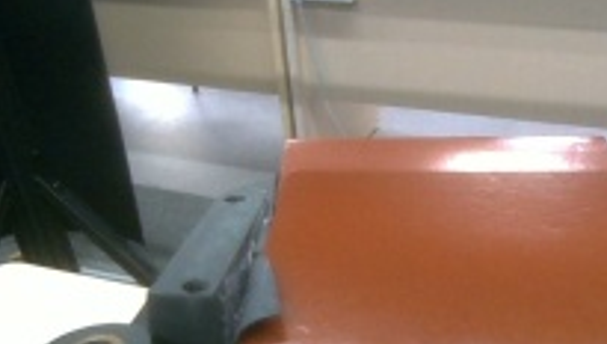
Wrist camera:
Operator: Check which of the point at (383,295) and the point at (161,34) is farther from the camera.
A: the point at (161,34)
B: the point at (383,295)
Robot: A: the point at (161,34)
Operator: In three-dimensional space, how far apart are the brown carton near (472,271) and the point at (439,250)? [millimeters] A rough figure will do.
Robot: 5 mm
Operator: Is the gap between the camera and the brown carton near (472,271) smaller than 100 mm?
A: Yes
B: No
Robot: A: Yes
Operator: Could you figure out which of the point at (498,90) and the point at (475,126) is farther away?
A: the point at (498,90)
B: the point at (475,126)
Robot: B: the point at (475,126)
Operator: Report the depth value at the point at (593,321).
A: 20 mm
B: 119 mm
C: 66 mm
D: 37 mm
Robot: C: 66 mm
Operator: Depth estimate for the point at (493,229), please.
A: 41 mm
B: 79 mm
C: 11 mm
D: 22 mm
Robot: B: 79 mm
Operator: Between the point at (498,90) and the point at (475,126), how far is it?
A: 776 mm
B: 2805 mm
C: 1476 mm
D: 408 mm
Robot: A: 776 mm
